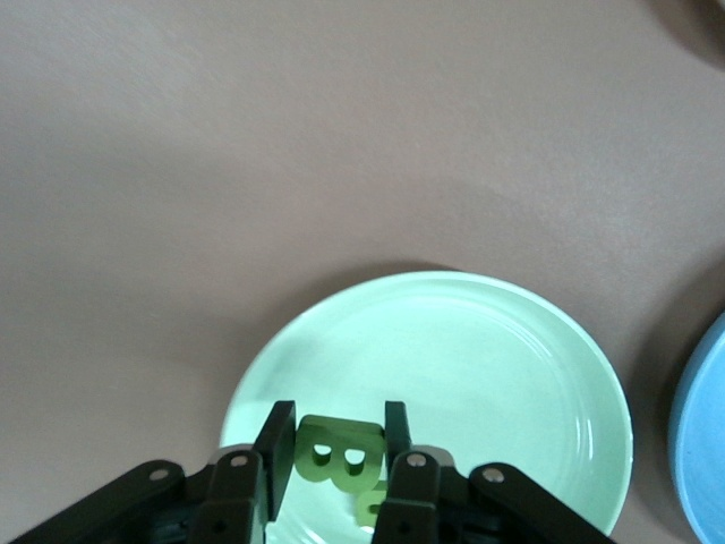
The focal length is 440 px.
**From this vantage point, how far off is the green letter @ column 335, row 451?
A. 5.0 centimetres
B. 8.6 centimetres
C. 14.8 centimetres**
C

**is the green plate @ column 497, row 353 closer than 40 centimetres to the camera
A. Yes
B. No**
A

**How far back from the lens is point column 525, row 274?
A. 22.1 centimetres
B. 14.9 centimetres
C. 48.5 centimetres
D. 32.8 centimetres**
A

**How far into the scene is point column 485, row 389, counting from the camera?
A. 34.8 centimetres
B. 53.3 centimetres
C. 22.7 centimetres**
C

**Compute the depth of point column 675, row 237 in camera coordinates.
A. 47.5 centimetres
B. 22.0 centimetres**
B

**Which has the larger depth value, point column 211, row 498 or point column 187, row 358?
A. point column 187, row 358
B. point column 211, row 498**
A

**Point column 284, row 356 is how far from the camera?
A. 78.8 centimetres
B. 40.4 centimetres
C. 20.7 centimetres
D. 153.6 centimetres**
C

